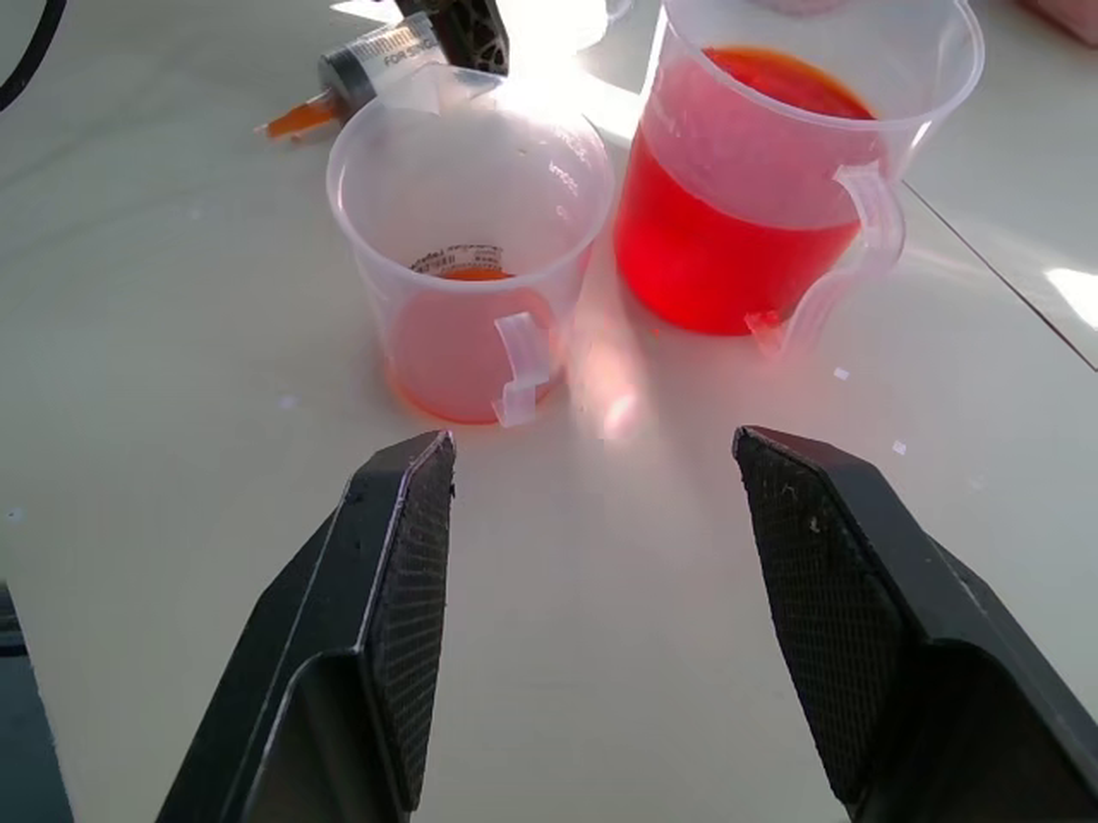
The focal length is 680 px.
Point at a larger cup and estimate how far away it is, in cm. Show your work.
Position in the image: (752, 187)
Edge pixels: (641, 127), (896, 182)
Apparent size = sqrt((896 - 641)^2 + (182 - 127)^2) = 261 px
Real size ≈ 8.0 cm
Depth = focal length * real size / apparent size = 680 * 8.0 / 261 = 20.8 cm
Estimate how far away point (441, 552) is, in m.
0.09
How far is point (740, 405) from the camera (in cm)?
25.4
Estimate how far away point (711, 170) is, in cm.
20.5
